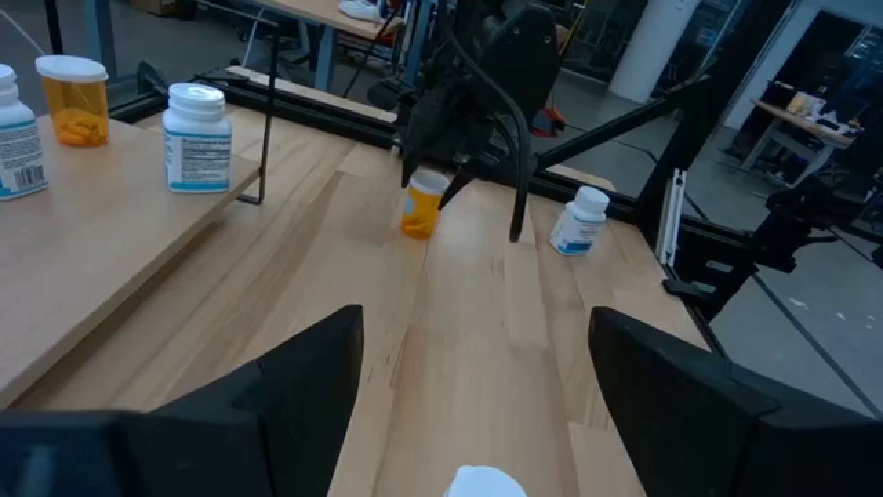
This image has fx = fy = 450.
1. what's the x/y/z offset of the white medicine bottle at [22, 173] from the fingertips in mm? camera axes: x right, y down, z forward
(-305, -75, 200)
